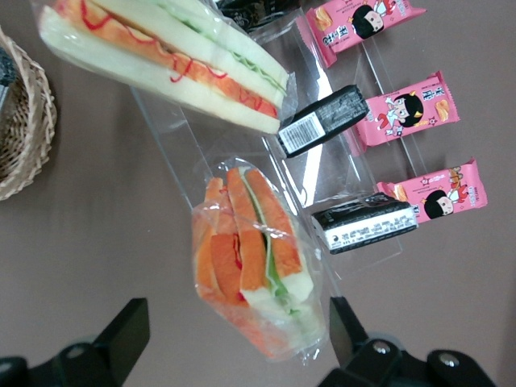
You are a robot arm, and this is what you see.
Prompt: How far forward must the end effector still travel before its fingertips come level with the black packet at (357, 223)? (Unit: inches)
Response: About 3.8 in.

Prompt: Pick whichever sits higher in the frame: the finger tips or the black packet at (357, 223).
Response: The black packet at (357, 223).

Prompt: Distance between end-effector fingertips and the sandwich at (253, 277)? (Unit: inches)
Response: About 1.0 in.

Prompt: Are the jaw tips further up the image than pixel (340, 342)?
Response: Yes.

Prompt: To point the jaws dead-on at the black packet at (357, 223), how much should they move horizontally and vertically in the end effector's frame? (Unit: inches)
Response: Right by 3.4 in; up by 0.7 in.

